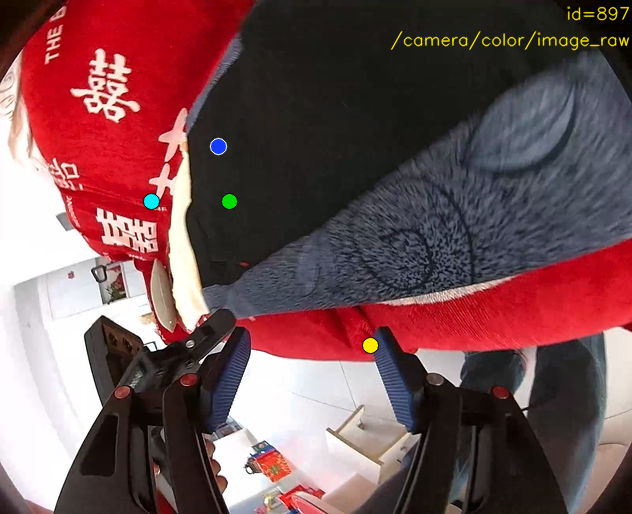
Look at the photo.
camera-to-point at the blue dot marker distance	22 cm
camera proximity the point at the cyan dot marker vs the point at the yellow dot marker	the point at the yellow dot marker
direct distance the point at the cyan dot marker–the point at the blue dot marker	63 cm
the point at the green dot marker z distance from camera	20 cm
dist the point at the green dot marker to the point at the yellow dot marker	17 cm
